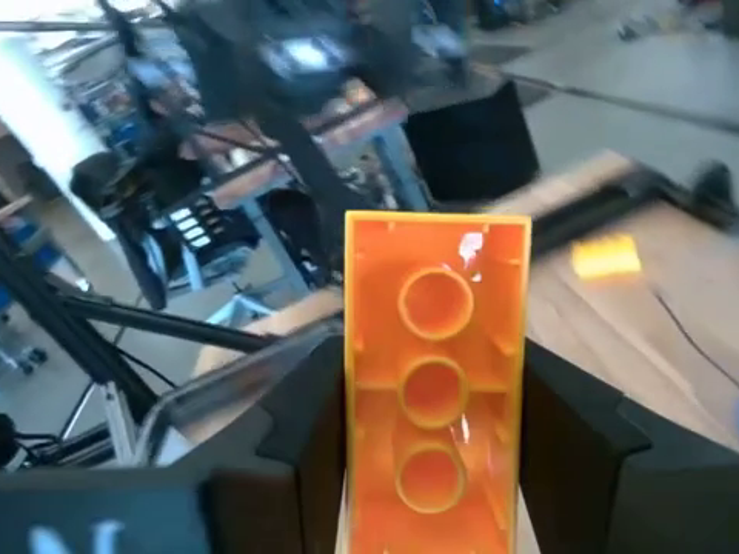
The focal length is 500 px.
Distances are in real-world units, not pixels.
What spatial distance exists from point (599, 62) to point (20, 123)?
493.2cm

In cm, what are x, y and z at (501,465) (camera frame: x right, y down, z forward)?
(2.3, 3.2, 8.5)

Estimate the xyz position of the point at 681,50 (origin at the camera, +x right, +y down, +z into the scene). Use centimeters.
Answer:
(213.3, -155.4, 329.2)

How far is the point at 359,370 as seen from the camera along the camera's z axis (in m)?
0.082

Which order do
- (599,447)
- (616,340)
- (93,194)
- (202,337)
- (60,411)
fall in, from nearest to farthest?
(599,447) → (616,340) → (202,337) → (93,194) → (60,411)

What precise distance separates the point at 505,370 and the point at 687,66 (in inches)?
148.01

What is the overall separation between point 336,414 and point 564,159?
2.919 m

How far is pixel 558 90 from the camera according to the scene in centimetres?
369.3

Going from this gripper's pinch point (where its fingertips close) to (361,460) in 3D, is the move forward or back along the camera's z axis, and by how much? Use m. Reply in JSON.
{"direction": "back", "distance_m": 0.025}

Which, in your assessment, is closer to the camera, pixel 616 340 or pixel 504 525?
pixel 504 525

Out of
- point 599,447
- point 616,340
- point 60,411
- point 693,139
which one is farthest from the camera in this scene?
point 60,411

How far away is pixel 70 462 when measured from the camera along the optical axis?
711 millimetres

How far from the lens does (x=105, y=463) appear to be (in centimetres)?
68.7

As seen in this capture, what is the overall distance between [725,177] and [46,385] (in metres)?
3.770

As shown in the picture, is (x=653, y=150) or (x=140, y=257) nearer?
(x=140, y=257)

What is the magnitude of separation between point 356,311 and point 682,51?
4110 mm

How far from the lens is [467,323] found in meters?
0.080

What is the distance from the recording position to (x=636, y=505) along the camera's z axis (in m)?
0.058

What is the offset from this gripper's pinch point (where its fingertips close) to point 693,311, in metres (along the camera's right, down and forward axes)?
(0.289, 0.015, 0.343)

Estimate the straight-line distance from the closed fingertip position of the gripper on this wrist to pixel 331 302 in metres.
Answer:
0.663

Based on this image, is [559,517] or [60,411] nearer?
[559,517]

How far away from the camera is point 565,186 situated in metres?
0.729

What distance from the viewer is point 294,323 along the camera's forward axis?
0.754 m

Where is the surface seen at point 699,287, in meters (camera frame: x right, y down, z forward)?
(0.322, 0.010, 0.472)

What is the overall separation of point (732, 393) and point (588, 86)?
3587 millimetres

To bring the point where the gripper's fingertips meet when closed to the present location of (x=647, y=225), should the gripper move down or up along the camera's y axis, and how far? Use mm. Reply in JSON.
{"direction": "up", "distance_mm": 79}

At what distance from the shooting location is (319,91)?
0.278 meters
